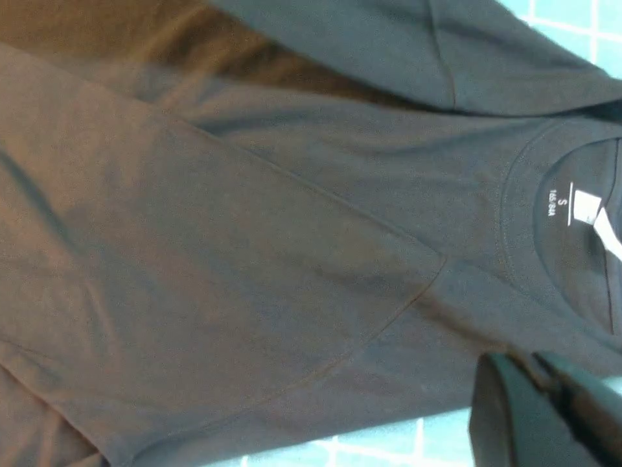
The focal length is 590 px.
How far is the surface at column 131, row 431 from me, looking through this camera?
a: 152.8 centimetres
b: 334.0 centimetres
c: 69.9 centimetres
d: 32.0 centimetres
d
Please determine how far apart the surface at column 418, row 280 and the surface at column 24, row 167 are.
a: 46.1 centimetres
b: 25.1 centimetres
b
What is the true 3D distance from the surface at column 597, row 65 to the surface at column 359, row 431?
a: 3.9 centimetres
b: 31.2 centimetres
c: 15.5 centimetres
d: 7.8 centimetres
b
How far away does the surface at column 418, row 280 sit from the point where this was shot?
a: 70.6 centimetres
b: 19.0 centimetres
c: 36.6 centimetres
c
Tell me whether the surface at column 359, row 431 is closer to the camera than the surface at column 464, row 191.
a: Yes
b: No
a
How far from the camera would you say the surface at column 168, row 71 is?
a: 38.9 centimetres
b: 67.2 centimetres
a
